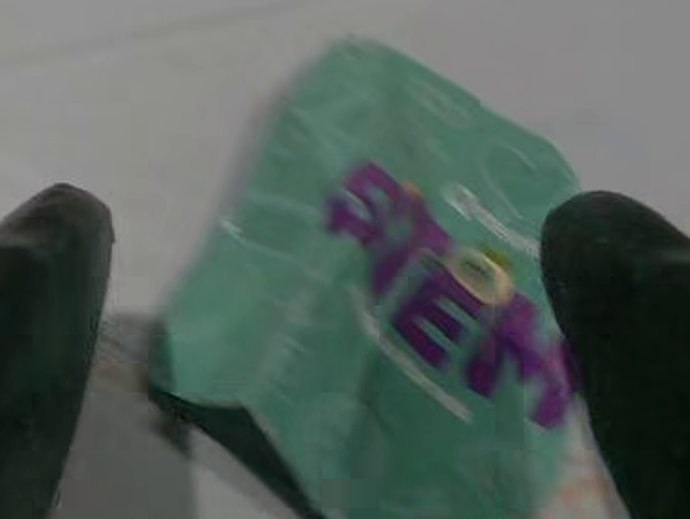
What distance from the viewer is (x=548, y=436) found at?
0.117 meters

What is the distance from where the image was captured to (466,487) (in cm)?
10.9

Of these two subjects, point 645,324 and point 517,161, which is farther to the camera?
point 517,161

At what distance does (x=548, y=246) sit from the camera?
0.346 ft

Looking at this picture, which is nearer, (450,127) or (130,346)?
(130,346)

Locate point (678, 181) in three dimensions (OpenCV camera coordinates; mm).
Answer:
(67, -16, 156)

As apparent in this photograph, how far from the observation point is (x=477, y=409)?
0.115 meters

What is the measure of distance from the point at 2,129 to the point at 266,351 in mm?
69

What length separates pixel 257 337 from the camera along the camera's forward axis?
0.112m

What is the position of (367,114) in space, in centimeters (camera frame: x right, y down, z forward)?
(0.4, -2.8, 14.1)

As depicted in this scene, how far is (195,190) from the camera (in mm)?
132

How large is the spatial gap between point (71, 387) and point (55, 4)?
10.8 centimetres

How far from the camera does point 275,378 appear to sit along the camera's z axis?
108 millimetres

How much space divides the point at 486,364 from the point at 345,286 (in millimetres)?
25

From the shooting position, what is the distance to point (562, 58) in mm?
172

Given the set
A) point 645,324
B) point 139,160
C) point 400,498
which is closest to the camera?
point 645,324

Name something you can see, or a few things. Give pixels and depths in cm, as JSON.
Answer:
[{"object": "green wrapper", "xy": [409, 301], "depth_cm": 12.0}]

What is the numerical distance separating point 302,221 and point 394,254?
0.016 metres
